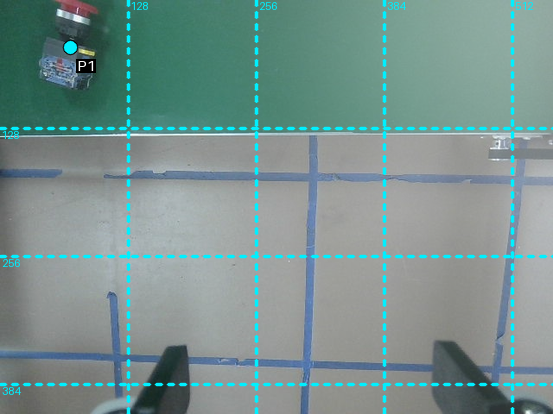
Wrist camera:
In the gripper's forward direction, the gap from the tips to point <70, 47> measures 22.9 centimetres.
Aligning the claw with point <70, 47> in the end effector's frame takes 20.4 centimetres to the left and 18.0 centimetres up.
